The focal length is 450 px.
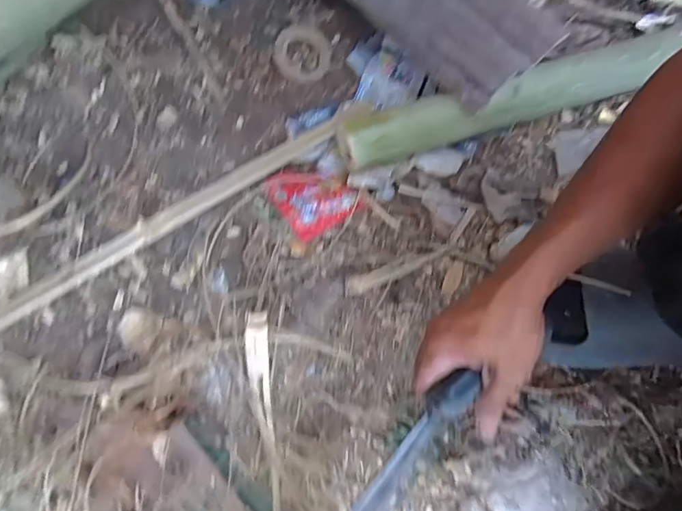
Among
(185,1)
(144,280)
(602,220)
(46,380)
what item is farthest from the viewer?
(185,1)

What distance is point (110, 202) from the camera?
527 mm

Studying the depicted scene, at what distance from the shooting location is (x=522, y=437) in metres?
0.460

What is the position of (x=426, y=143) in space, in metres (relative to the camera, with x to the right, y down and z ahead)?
(0.101, -0.133, 0.531)

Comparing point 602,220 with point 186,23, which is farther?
point 186,23

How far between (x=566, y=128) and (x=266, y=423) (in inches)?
20.38

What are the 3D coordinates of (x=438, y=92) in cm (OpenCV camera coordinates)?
(11.6, -19.4, 53.5)

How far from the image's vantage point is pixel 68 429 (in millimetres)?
451

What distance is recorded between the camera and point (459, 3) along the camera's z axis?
54.8 cm

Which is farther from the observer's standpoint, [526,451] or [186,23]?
[186,23]

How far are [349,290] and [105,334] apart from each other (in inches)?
10.84

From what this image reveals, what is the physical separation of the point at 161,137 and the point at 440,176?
342 mm

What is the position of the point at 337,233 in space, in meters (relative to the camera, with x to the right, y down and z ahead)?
(-0.004, -0.026, 0.541)

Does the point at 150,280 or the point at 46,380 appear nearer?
the point at 46,380

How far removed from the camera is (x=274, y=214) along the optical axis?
545 mm

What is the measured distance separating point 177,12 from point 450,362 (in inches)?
21.23

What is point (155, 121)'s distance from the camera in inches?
21.61

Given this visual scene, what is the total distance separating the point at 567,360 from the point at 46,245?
0.591m

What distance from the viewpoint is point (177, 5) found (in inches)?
22.71

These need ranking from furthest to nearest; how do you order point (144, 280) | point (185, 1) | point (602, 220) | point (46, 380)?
point (185, 1) > point (144, 280) > point (46, 380) > point (602, 220)

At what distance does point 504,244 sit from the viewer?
507mm

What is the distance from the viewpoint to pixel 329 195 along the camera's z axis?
54.6cm

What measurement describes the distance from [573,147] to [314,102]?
12.99 inches
